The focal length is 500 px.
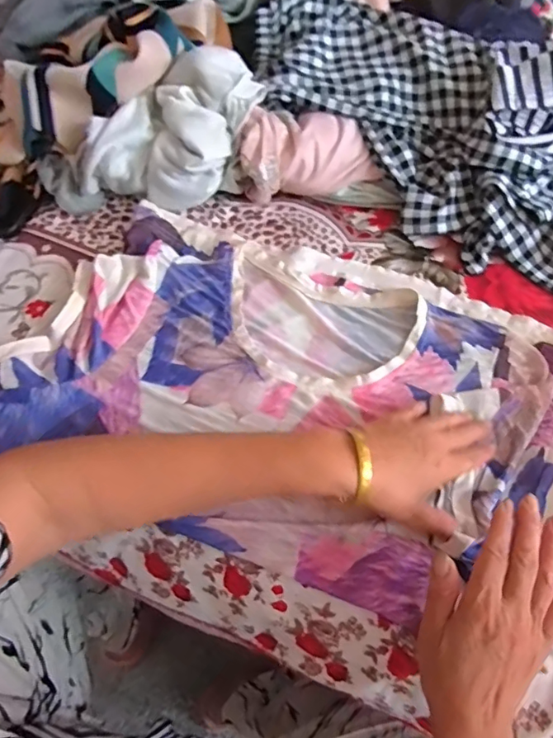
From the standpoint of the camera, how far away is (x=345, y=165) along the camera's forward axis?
576 millimetres

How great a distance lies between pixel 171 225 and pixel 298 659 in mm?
453

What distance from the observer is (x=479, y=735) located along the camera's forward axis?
0.264 m

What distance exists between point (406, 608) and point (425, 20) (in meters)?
0.620

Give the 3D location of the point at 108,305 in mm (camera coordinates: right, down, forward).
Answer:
(-160, -57, 523)

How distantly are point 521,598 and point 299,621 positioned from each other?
171 millimetres

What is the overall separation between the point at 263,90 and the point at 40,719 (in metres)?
0.655

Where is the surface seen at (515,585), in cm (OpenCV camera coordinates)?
(15.4, 14.0, 29.5)

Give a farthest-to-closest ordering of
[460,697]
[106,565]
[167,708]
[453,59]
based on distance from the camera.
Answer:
[167,708] > [453,59] > [106,565] > [460,697]

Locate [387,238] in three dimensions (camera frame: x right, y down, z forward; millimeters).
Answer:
(123, -139, 563)

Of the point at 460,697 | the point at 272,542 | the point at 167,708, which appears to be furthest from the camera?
the point at 167,708

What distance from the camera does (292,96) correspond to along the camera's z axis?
58.0cm

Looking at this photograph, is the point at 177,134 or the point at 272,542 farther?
the point at 177,134

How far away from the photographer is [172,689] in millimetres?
766

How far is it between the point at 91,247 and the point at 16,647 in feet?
1.347

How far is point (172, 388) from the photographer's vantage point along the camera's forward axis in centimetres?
47.0

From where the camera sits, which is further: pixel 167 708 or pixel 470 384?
pixel 167 708

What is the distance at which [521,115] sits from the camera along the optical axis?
523 mm

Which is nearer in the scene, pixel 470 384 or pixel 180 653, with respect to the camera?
pixel 470 384

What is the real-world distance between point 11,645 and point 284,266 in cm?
45.4

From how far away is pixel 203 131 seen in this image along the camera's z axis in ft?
1.814

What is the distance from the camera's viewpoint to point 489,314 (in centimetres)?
49.2

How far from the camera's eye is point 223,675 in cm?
75.9
